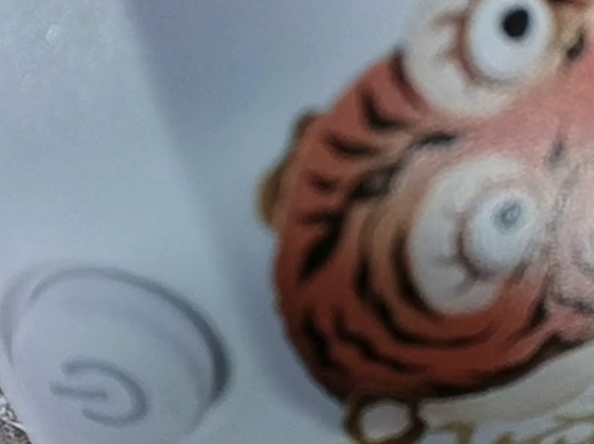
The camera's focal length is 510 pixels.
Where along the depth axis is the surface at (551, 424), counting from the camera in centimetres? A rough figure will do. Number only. 4
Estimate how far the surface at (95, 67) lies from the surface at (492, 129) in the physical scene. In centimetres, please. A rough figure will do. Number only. 2
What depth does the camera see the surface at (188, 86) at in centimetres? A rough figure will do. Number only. 3
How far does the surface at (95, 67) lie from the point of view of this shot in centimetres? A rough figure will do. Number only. 3
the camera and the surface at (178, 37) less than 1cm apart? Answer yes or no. no
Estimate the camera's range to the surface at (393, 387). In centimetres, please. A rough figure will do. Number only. 3
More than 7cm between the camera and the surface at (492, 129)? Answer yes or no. no
